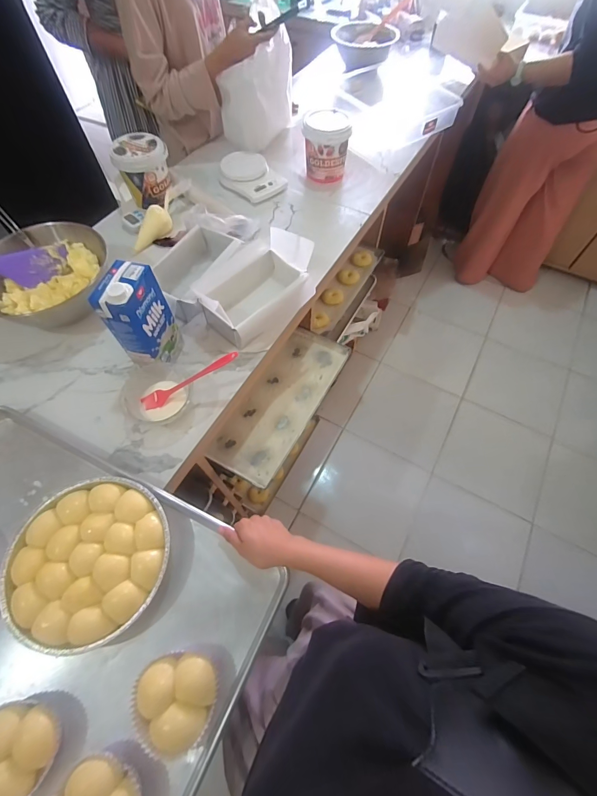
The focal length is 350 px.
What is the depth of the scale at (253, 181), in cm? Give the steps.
Opposite edges: (227, 155), (270, 199)
Real size across the view ≈ 17.1 cm
Size in pixels = √((270 - 227)² + (199 - 155)²) = 62 px
Distance from the camera = focal length × real size / size in pixels = 350 × 17.1 / 62 = 96.5 cm
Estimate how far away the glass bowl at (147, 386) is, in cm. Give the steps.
Opposite edges: (126, 378), (180, 413)
Real size across the view ≈ 11.6 cm
Size in pixels = √((180 - 126)² + (413 - 378)²) = 64 px
Distance from the camera = focal length × real size / size in pixels = 350 × 11.6 / 64 = 63.4 cm
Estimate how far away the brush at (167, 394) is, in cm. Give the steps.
Opposite edges: (142, 405), (236, 357)
Real size across the view ≈ 18.9 cm
Size in pixels = √((236 - 142)² + (405 - 357)²) = 106 px
Distance from the camera = focal length × real size / size in pixels = 350 × 18.9 / 106 = 62.4 cm
